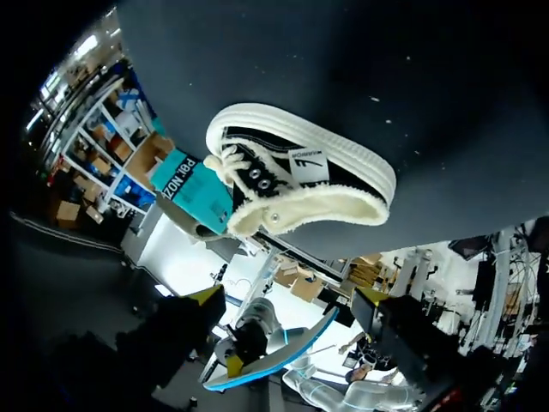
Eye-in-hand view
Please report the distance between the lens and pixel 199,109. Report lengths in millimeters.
Approximately 239 mm.
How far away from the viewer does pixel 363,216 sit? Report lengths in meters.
Approximately 0.194 m.
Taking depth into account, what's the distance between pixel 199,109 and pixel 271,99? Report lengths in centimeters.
Approximately 16.1 cm.
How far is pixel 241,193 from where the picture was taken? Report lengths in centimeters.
Approximately 18.2 cm.
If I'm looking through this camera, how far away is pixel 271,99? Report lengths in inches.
Approximately 6.5 in.
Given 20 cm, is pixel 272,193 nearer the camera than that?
Yes.
